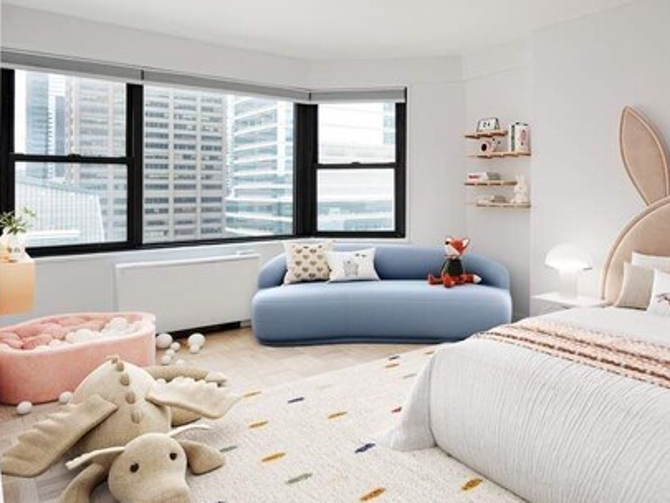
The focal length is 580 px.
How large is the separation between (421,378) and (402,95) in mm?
3544

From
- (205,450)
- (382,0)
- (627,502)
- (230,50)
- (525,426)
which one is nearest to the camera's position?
(627,502)

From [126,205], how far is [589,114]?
3.81 m

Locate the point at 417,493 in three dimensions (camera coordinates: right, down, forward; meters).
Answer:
(0.34, 0.97, 2.34)

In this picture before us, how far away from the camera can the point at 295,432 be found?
9.85 ft

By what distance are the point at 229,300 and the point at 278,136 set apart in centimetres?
174

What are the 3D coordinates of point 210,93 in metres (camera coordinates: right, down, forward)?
(-1.08, -1.41, 5.29)

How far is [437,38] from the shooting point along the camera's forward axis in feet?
16.1

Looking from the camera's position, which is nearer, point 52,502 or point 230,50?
point 52,502

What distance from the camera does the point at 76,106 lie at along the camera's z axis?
4821 millimetres

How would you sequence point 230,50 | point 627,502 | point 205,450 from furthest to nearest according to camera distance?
point 230,50, point 205,450, point 627,502

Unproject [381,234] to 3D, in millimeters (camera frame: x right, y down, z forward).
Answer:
(478, -177, 5831)

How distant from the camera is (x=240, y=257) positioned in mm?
5241

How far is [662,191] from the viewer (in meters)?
3.64

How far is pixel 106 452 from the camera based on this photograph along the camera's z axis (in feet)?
8.07

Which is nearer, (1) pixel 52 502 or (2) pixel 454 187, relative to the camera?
(1) pixel 52 502

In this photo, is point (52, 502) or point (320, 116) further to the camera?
point (320, 116)

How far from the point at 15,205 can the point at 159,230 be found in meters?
1.07

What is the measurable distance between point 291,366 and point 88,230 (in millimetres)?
2094

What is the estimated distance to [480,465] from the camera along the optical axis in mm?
2426

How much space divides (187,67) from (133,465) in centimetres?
362

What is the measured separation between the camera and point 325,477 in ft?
8.33

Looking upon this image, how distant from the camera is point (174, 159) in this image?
17.4 feet
